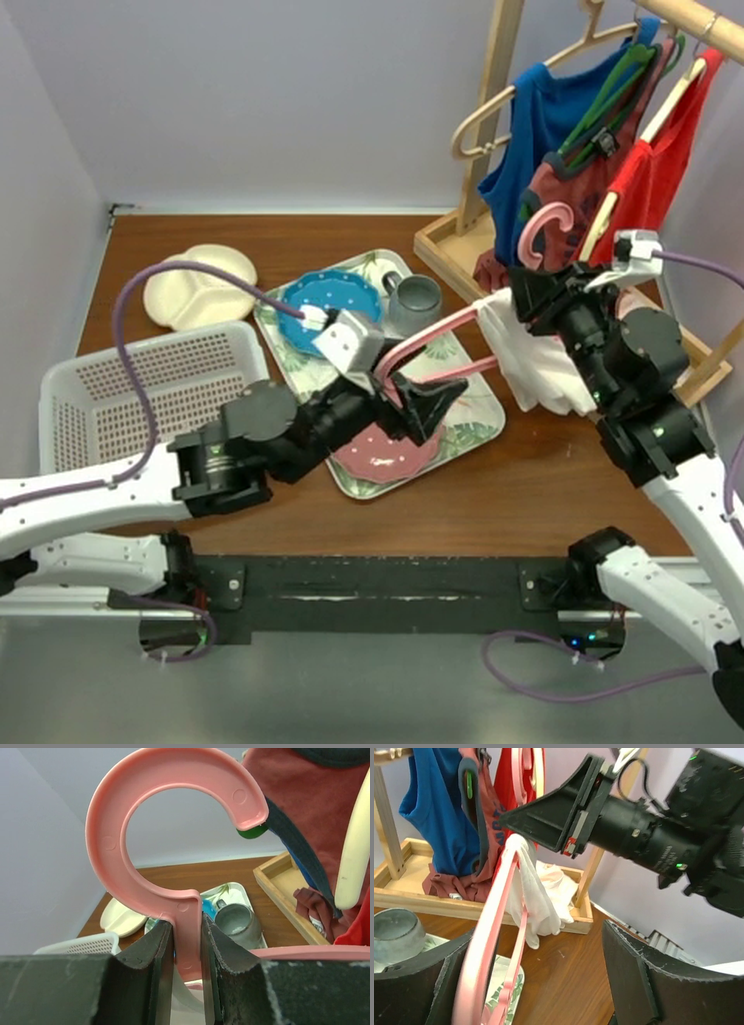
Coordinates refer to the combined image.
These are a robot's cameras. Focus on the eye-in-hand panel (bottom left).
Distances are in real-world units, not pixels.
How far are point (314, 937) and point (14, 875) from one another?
0.833 metres

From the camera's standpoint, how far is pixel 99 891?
3.109 ft

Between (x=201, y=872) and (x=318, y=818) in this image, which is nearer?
(x=318, y=818)

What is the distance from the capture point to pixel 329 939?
0.403m

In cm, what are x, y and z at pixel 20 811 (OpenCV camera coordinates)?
(-53.8, -25.1, 71.4)

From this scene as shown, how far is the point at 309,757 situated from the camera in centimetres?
16.8

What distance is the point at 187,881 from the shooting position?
0.749m

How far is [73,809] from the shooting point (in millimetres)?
854

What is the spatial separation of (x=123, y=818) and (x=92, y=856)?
0.85 inches

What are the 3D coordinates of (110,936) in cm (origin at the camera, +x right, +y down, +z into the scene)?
(-20.2, 11.9, 58.1)

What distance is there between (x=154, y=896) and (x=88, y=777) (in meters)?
0.766

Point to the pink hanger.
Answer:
(105,829)

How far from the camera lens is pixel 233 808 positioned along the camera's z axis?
104 mm

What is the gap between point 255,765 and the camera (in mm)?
160

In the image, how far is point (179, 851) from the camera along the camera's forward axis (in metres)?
0.833

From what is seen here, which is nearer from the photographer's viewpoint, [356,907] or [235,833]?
[356,907]

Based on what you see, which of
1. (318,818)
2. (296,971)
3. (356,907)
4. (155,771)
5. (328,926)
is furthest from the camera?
(328,926)

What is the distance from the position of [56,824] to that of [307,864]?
33.92 inches
